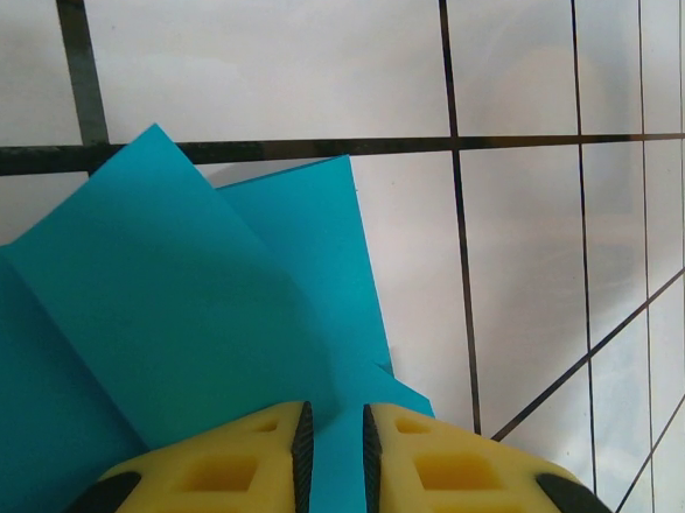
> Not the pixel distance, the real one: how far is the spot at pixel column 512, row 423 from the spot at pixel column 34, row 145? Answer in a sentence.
The actual distance between the spot at pixel column 512, row 423 and the spot at pixel column 34, row 145 is close to 16.7 centimetres.
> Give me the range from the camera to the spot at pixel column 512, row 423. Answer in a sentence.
The range from the camera to the spot at pixel column 512, row 423 is 16.8 centimetres.
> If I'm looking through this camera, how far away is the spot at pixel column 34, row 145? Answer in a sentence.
From where the picture was taken, the spot at pixel column 34, row 145 is about 6.5 centimetres away.
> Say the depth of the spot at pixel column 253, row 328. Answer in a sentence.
The spot at pixel column 253, row 328 is at a depth of 8.5 centimetres.
